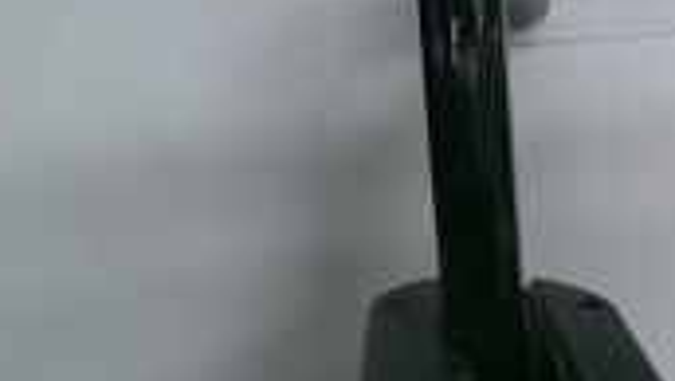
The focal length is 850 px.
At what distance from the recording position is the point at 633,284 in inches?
5.82

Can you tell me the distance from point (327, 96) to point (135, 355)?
5.5cm

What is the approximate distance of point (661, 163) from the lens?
0.147 meters

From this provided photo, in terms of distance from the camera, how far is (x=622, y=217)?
0.483ft

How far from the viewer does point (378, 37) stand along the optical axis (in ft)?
0.481

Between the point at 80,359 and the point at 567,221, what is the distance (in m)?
0.087

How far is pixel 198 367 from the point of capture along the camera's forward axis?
14.7 cm

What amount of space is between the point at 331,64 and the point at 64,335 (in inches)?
2.51

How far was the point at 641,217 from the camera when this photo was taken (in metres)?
0.147

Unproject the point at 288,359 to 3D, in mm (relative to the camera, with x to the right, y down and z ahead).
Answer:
(-8, 28, 141)

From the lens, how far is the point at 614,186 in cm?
14.7

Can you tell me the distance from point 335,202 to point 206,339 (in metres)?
0.033

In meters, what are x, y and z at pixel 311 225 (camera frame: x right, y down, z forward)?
(-0.004, 0.006, 0.146)

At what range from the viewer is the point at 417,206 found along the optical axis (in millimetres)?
142

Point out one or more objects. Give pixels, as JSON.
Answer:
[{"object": "thin black clip handle", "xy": [465, 123]}]
